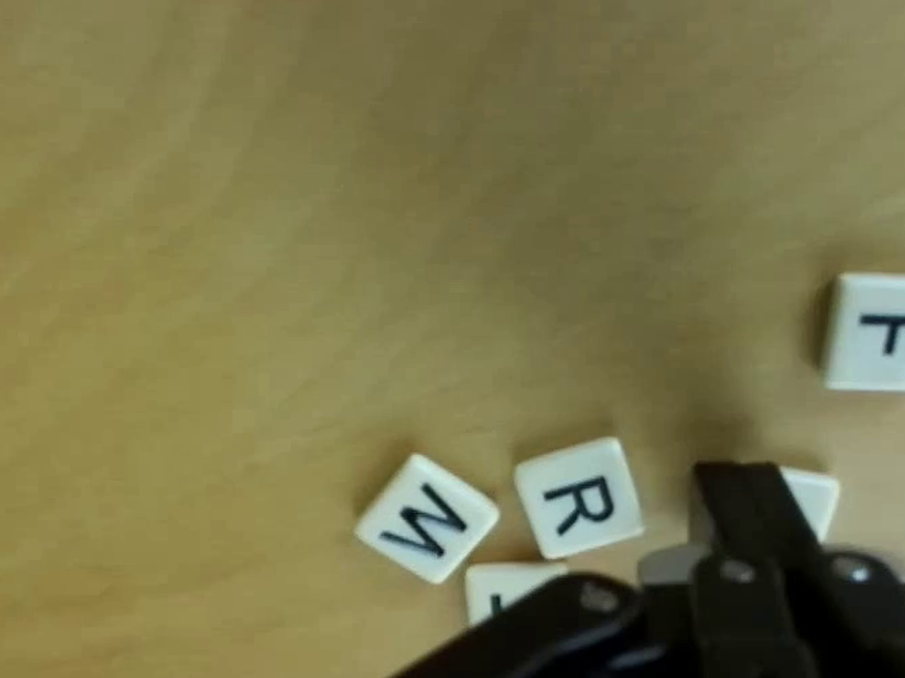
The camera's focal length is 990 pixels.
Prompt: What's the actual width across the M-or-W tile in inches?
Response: roughly 0.7 in

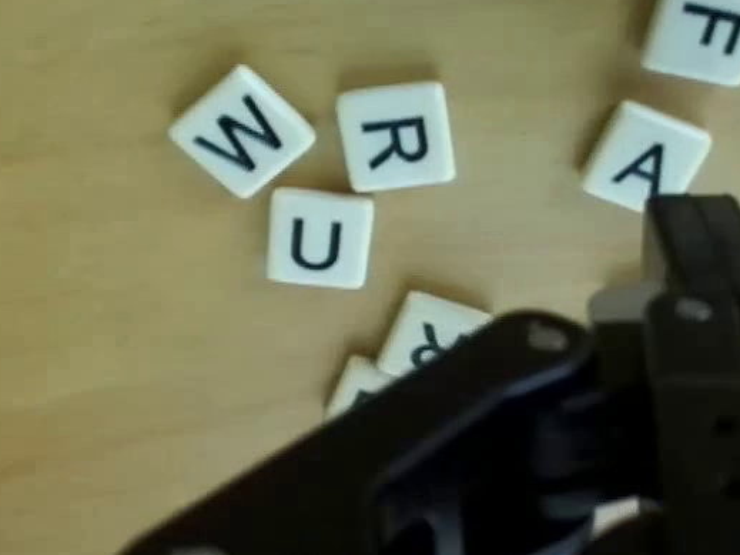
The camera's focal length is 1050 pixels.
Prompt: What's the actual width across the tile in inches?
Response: roughly 0.7 in

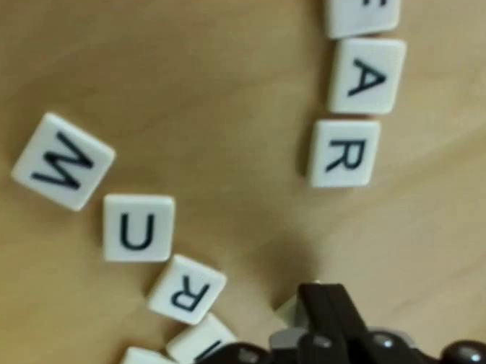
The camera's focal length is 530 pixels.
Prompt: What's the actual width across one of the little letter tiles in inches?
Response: roughly 0.7 in

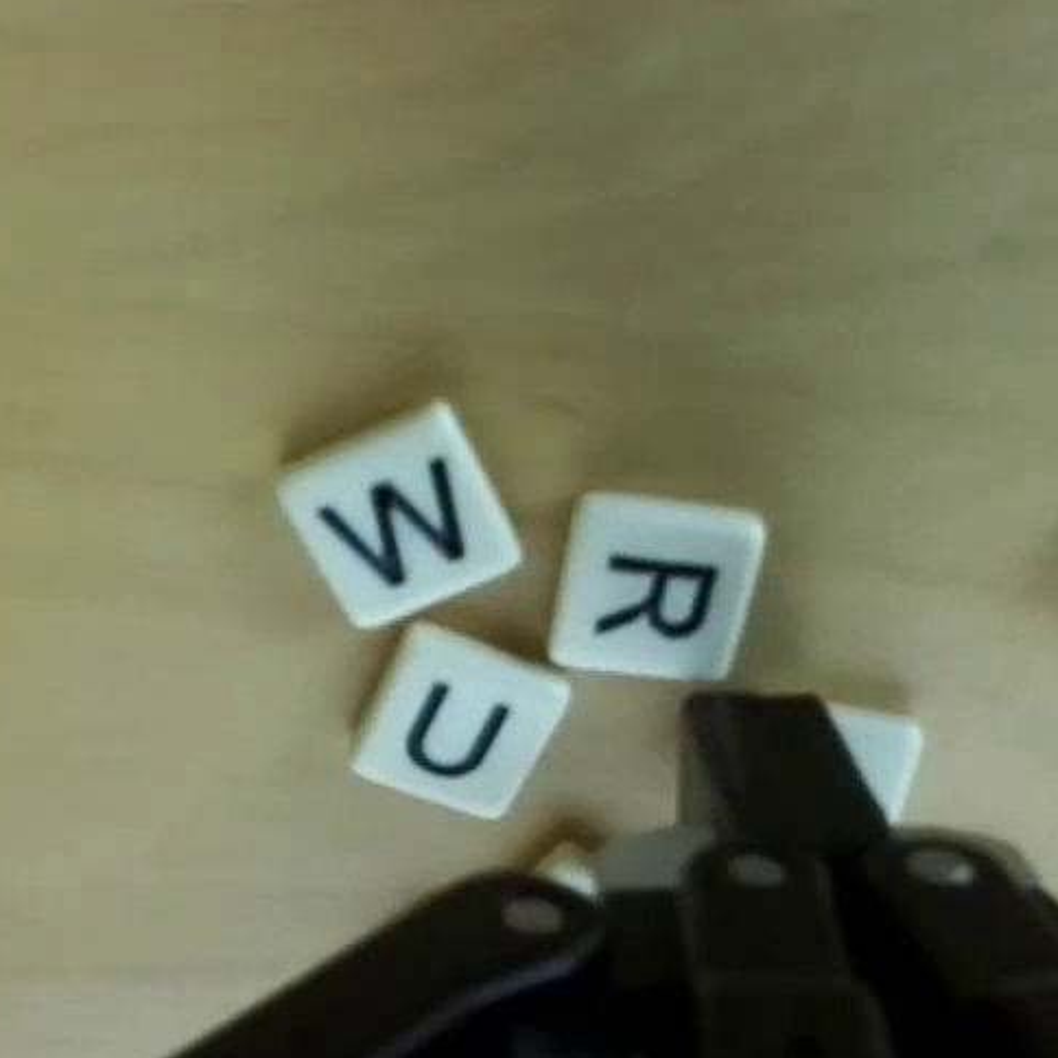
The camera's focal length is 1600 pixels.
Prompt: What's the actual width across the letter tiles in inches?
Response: roughly 0.7 in

